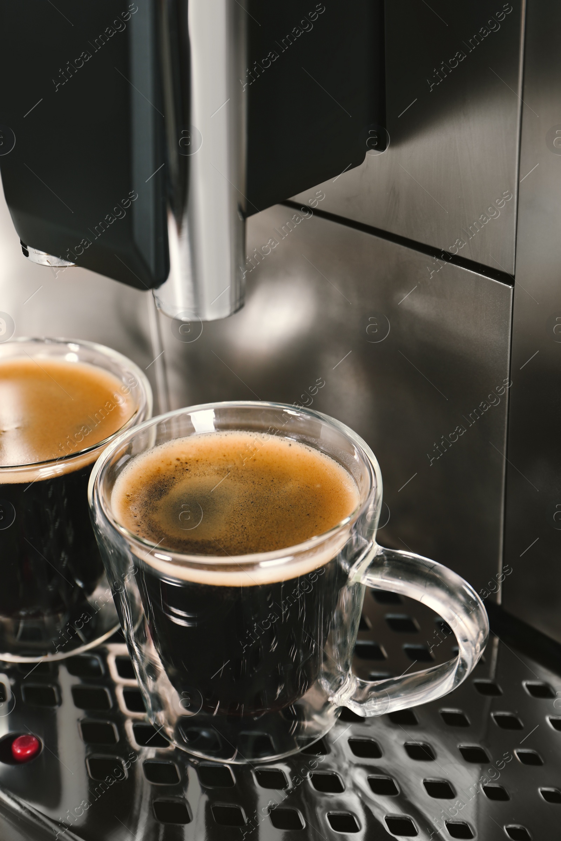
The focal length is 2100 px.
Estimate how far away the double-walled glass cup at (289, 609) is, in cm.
58.6
